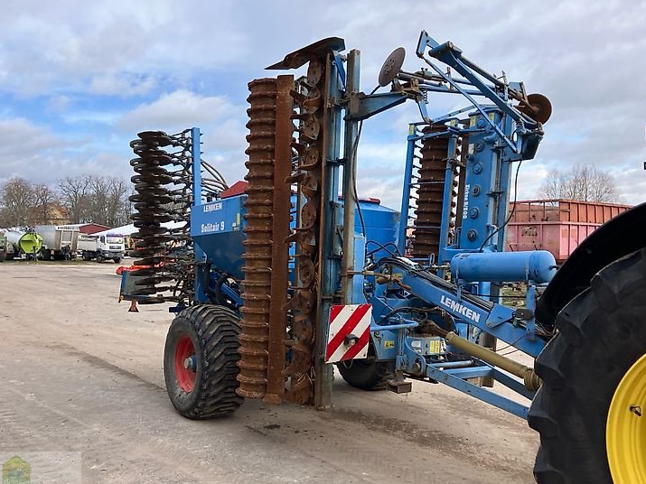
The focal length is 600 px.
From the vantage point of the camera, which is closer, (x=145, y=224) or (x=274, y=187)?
(x=274, y=187)

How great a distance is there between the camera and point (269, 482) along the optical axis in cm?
392

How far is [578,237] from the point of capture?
1658cm

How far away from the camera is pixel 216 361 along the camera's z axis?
196 inches

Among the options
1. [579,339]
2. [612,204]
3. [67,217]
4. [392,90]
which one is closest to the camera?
[579,339]

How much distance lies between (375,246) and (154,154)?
271 cm

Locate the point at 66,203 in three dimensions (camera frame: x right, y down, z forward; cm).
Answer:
(-3098, -464, 7295)

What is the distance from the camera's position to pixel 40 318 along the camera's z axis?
38.9 ft

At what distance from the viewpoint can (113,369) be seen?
23.9ft

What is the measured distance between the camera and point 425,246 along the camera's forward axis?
6891 mm

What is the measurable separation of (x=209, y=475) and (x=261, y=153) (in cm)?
236

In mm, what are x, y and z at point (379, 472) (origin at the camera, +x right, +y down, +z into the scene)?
(392, 1589, 4114)

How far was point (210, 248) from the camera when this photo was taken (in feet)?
19.7

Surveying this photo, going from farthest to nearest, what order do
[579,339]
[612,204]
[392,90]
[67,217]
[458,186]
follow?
[67,217]
[612,204]
[458,186]
[392,90]
[579,339]

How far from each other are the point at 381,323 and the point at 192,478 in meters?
1.85

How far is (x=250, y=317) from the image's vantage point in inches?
181

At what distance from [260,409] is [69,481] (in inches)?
80.1

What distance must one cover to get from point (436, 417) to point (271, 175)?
2.71 meters

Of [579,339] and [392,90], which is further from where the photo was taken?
[392,90]

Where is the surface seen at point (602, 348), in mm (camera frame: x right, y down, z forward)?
(968, 368, 2065)

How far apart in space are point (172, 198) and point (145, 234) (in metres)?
0.51

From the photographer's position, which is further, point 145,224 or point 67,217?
point 67,217

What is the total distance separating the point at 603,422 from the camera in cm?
209
